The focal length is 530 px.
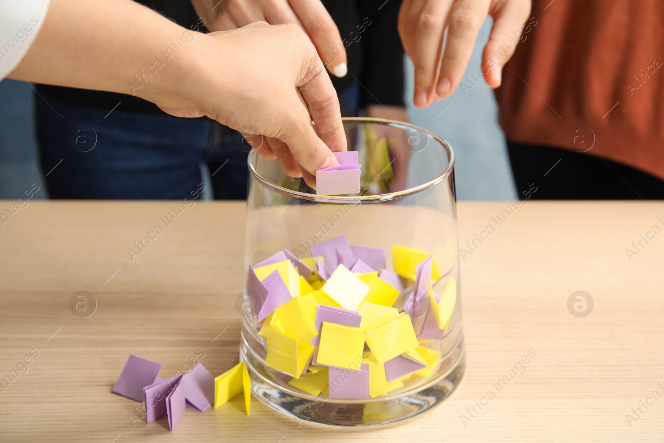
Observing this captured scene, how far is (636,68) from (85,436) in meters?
0.90

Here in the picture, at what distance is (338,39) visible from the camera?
1.96ft

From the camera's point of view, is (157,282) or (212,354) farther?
(157,282)

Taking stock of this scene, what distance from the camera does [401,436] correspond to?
0.43m

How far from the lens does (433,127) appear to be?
6.61 feet

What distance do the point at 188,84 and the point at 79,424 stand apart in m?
0.30

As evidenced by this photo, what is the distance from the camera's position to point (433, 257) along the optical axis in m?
0.46

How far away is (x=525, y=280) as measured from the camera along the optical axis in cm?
63

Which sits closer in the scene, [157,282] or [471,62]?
[157,282]

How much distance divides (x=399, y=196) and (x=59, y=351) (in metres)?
0.38

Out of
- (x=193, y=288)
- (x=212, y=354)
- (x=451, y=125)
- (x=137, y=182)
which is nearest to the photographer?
(x=212, y=354)

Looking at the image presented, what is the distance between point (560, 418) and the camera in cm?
45

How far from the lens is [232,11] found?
2.04 ft

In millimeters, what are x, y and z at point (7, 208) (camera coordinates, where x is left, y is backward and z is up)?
(465, -756, 19)

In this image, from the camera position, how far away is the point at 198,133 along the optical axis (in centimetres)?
94

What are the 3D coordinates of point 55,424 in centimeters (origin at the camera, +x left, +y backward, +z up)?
(23, -44, -17)

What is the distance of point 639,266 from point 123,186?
828mm

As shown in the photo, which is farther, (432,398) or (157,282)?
(157,282)

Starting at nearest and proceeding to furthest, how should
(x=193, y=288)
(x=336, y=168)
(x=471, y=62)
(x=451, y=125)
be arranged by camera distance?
(x=336, y=168)
(x=193, y=288)
(x=471, y=62)
(x=451, y=125)

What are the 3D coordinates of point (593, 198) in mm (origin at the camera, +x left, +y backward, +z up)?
(-478, -966, 42)

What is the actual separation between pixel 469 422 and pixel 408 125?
0.89ft

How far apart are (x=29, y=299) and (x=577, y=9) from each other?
0.91 metres

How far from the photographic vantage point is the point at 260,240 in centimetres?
46
